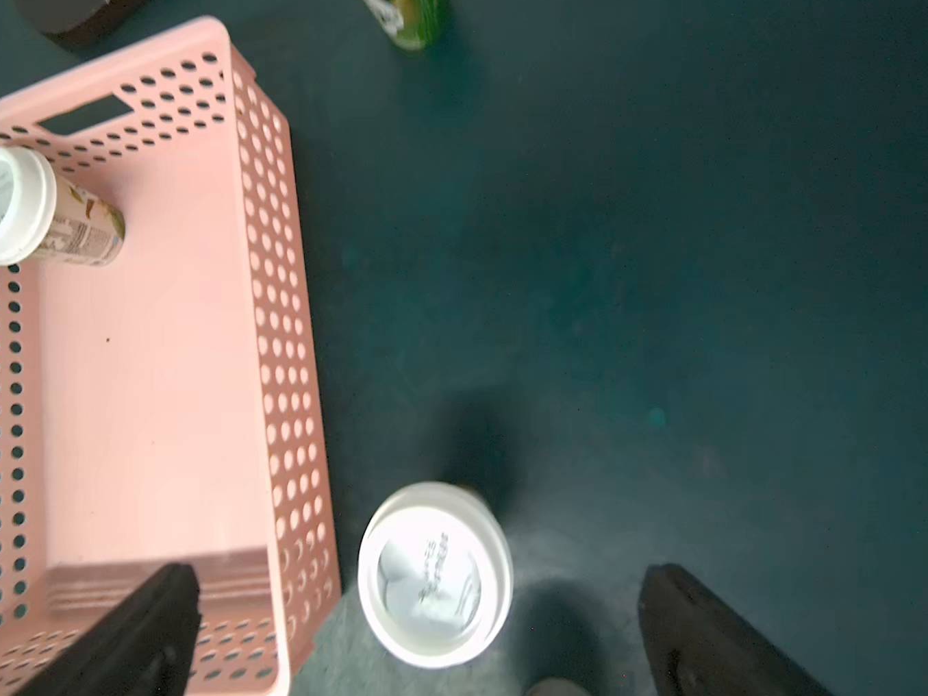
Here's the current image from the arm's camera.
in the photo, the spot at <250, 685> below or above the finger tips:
Below
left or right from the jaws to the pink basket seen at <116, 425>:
Left
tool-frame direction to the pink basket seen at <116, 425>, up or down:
Down
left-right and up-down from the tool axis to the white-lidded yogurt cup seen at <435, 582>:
Right by 0.010m; down by 0.096m
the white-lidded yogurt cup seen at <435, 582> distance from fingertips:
0.121m
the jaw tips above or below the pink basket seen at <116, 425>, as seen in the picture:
Below
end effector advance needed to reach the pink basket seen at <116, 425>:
0.216m
